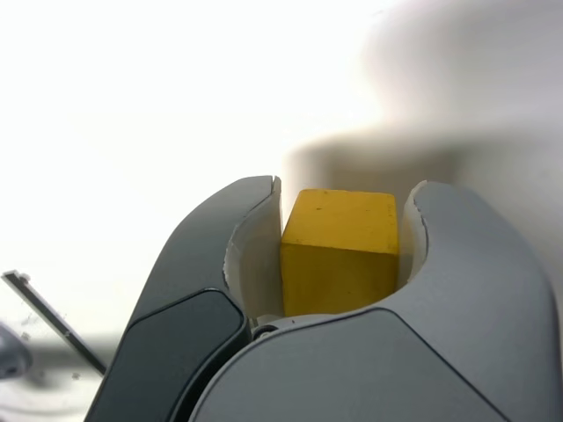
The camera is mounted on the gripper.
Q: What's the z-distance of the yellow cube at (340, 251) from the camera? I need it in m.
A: 0.115 m, roughly.
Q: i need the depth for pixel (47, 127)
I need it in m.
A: I'd estimate 0.214 m.
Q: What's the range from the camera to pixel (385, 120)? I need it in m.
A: Maybe 0.168 m.
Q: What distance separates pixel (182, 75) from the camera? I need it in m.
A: Close to 0.178 m.
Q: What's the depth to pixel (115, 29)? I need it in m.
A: About 0.173 m.
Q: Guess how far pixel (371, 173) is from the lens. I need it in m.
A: Looks like 0.184 m.
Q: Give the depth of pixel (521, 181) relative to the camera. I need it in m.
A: Estimated at 0.169 m.
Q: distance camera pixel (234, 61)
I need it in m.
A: Around 0.169 m.
